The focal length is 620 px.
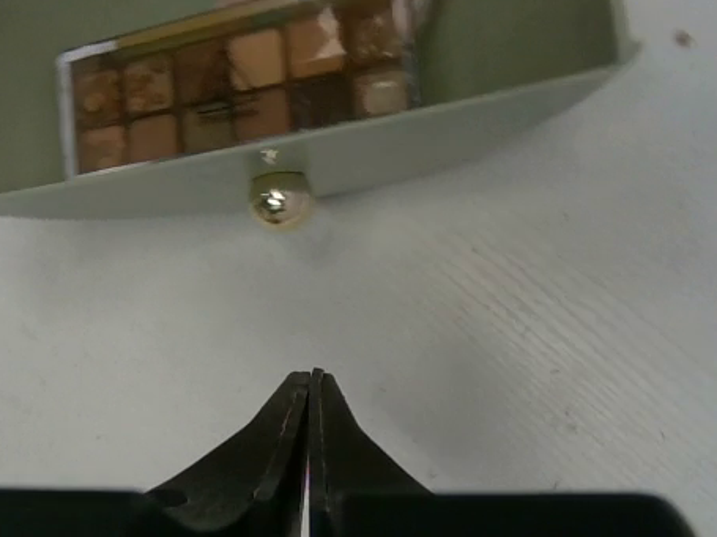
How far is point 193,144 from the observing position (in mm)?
211

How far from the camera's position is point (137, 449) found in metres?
0.263

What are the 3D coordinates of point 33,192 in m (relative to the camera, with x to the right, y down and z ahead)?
(-0.099, -0.023, 0.187)

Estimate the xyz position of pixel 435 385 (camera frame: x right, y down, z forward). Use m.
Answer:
(0.031, 0.047, 0.244)

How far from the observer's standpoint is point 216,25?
0.210m

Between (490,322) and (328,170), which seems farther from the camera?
(490,322)

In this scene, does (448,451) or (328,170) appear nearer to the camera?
(328,170)

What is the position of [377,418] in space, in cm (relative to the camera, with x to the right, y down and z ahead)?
(0.8, 6.1, 24.7)

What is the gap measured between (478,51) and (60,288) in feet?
0.675

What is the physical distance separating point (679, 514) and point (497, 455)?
68 millimetres

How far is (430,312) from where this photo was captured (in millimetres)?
248

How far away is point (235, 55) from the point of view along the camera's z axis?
0.686 feet

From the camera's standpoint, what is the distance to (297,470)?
0.295ft

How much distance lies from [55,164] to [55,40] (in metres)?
0.050

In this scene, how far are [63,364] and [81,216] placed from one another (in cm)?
8.1

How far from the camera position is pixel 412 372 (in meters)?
0.247

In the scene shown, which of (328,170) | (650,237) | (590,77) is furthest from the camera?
(650,237)

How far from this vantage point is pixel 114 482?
263 mm

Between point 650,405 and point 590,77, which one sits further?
point 650,405

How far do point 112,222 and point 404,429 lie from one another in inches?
6.25

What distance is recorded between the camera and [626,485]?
22.7 cm

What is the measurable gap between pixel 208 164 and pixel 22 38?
0.109 m

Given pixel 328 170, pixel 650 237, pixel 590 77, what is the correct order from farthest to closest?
pixel 650 237, pixel 328 170, pixel 590 77
